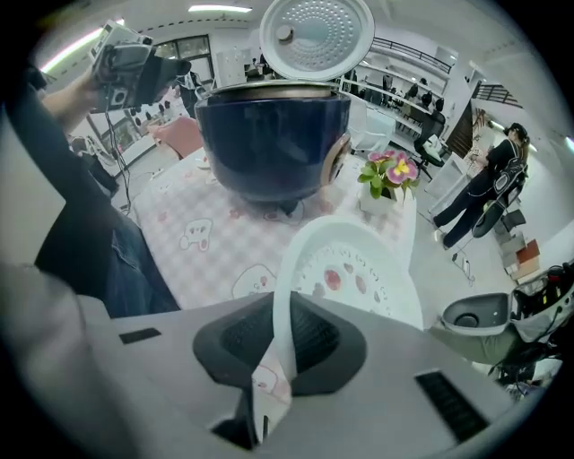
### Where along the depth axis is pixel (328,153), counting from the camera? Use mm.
185 mm.

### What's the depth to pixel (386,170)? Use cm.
19.9 cm.

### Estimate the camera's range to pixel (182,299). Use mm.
203 mm.

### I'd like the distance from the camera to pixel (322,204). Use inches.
12.5 in.

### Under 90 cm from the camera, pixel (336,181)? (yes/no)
Yes.

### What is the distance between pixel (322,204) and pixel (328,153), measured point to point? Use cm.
14.5 cm.

